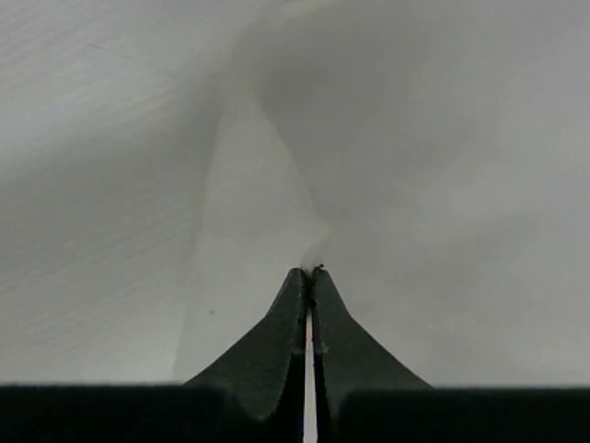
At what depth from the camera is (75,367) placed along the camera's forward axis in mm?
272

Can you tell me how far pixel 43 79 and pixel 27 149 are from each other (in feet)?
0.11

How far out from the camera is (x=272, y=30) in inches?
10.22

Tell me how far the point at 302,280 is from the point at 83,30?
0.19 meters

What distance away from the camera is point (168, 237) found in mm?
267

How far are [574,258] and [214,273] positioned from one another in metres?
0.17

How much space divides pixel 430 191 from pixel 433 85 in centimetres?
5.0

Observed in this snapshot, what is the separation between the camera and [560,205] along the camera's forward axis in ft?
0.87

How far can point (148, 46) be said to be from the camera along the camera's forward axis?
26.1cm

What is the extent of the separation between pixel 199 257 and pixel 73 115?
0.09m

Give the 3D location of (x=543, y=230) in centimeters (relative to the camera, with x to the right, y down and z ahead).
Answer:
(11.9, 0.4, 26.5)

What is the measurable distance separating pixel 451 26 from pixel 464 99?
0.04 metres

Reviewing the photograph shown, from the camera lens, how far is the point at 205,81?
262 millimetres

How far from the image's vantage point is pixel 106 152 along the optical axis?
0.27 meters

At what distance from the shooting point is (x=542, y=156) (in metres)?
0.26

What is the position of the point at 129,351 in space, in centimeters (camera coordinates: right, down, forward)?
(-7.8, 6.1, 27.1)

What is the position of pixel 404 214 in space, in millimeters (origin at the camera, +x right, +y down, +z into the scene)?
(52, -4, 265)

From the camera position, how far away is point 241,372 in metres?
0.08
